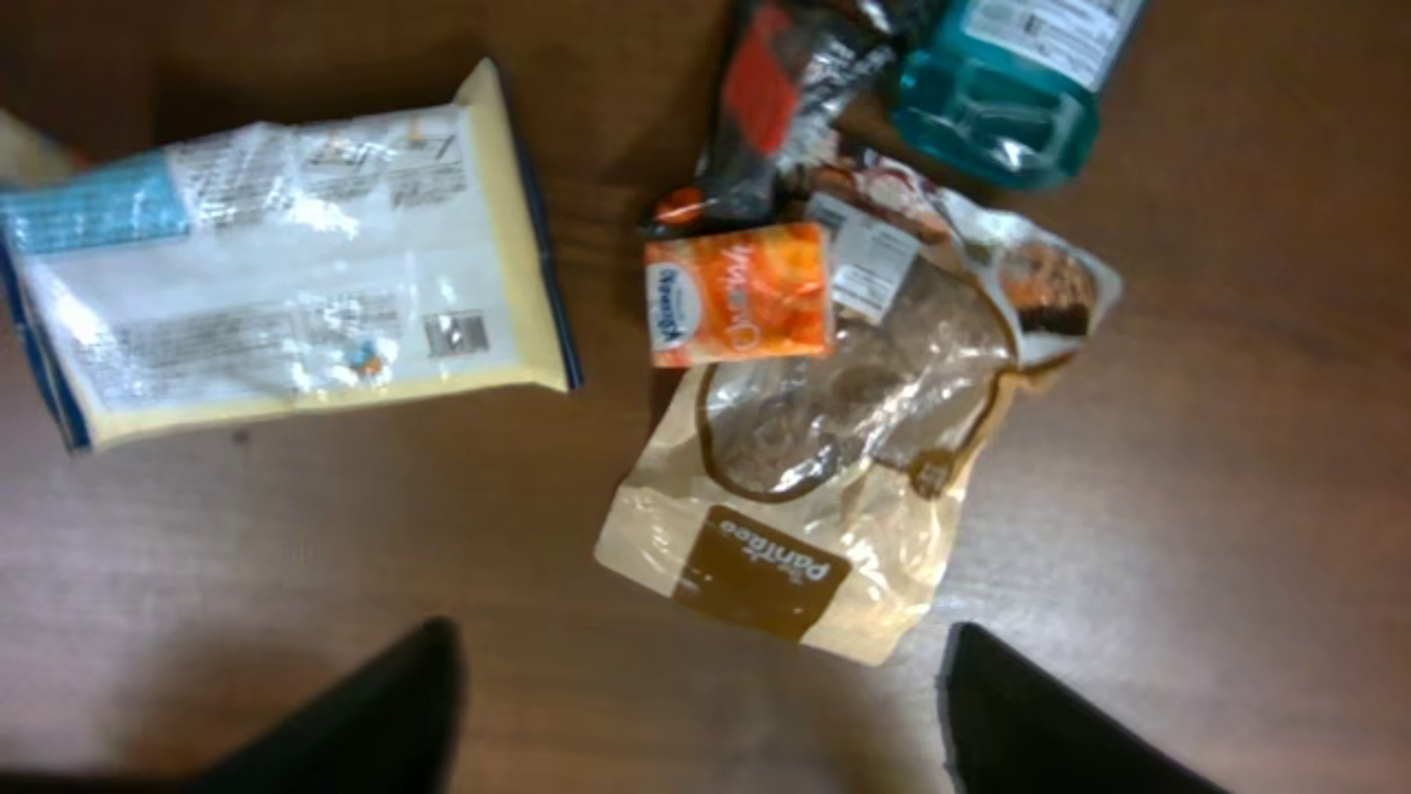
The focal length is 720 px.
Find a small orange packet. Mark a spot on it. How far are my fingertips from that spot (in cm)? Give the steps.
Where the fingertips would meet: pixel (697, 657), depth ~ 9.5 cm
Small orange packet: pixel (737, 285), depth ~ 28.6 cm
Forward = object depth - fingertip depth = 28.6 - 9.5 = 19.1 cm
Right of the fingertips ~ 1.5 cm
Down from the fingertips ~ -7.8 cm
Total distance = sqrt(forward**2 + right**2 + down**2) = sqrt(19.1**2 + 1.5**2 + (-7.8)**2) = 20.7 cm
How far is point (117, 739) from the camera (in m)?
0.388
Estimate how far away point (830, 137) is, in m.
0.303
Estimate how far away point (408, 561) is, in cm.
36.2
